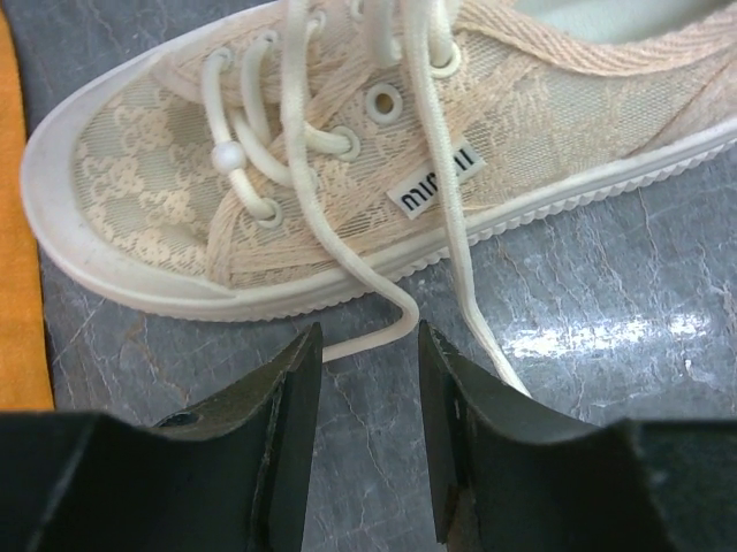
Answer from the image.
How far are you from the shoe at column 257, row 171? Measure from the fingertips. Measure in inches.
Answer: Looks like 2.4 in.
